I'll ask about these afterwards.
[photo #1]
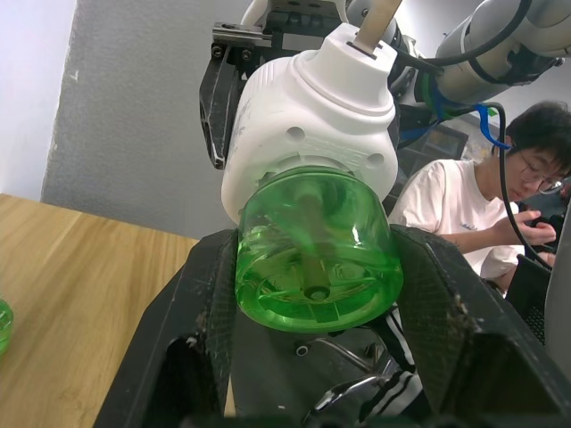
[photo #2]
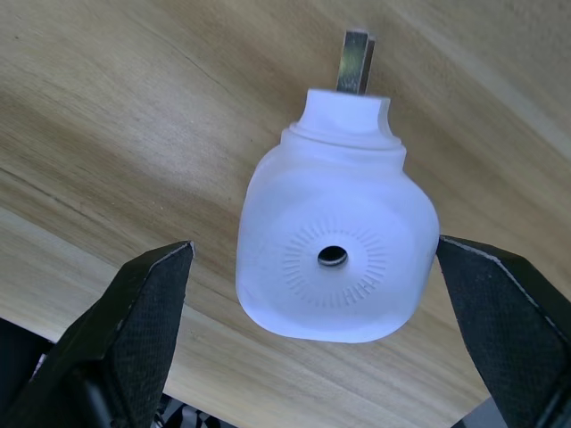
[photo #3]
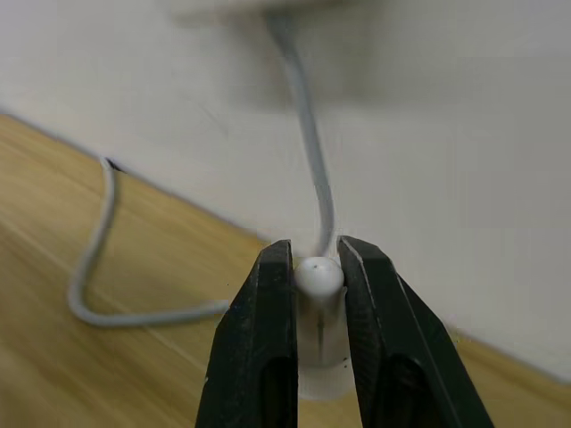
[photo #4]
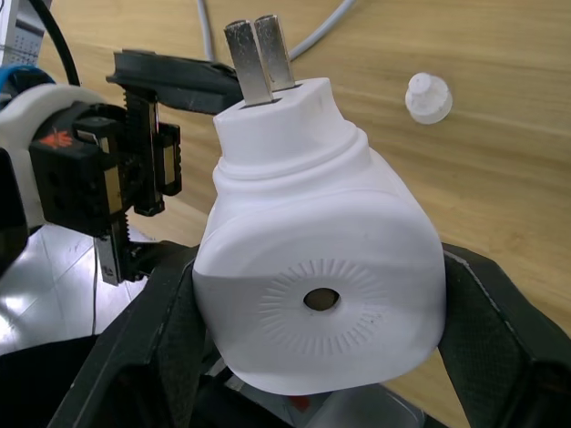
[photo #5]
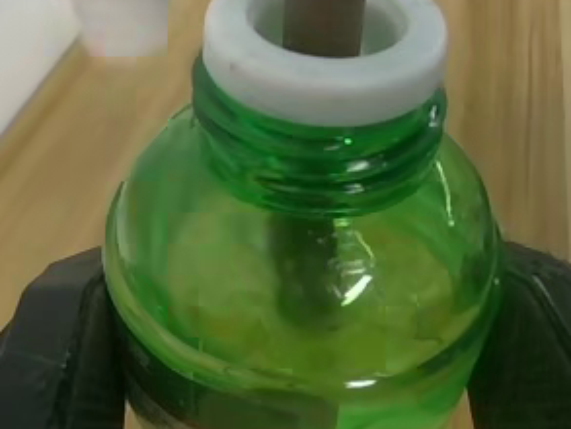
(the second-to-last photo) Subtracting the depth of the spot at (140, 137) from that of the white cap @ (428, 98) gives 0.069 m.
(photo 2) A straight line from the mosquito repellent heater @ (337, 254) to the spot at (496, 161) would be 0.063 m long.
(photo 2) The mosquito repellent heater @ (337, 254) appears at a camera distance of 0.093 m.
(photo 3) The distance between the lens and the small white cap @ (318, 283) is 0.085 m.
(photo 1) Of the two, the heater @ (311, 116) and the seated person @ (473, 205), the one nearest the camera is the heater.
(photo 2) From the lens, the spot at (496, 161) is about 0.110 m away.
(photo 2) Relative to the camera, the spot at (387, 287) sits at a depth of 0.092 m.
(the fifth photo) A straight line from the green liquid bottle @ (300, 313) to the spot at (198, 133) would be 0.020 m long.
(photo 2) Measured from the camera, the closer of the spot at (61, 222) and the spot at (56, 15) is the spot at (56, 15).
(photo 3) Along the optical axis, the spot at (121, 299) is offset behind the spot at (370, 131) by 0.091 m.
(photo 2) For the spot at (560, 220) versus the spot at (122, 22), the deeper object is the spot at (560, 220).
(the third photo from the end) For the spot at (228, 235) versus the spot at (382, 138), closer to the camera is the spot at (382, 138).
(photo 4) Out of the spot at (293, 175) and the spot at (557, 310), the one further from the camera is the spot at (557, 310).
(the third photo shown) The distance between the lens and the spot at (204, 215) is 0.296 m.
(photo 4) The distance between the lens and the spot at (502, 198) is 0.212 m.
